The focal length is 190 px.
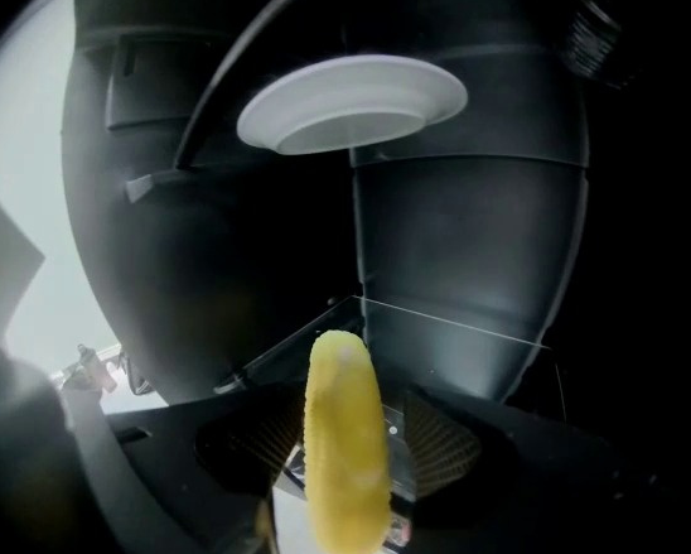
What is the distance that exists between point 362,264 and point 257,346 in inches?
7.59

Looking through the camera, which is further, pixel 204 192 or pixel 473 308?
pixel 473 308

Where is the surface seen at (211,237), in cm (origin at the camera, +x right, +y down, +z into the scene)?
(-12.3, -3.7, 15.6)

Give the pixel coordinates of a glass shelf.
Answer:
(458, 321)

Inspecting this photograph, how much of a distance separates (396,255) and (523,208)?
0.545 ft

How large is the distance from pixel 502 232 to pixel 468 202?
0.166ft

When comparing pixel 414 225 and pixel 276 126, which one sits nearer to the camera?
pixel 276 126

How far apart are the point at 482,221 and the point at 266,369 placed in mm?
311

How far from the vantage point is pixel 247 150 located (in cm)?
15.9

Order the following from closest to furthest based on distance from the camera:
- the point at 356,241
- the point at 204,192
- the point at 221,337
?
the point at 204,192 → the point at 221,337 → the point at 356,241

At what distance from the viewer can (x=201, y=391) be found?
15.9cm

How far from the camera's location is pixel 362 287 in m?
0.315

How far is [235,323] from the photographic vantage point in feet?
0.612

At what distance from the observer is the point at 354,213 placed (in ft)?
0.957

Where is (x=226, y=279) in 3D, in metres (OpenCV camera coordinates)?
(-0.118, 0.001, 0.174)

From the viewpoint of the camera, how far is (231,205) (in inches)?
6.45

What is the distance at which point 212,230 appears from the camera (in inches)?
6.13

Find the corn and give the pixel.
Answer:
(347,459)

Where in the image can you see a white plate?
(352, 102)

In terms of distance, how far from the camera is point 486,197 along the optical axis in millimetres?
171
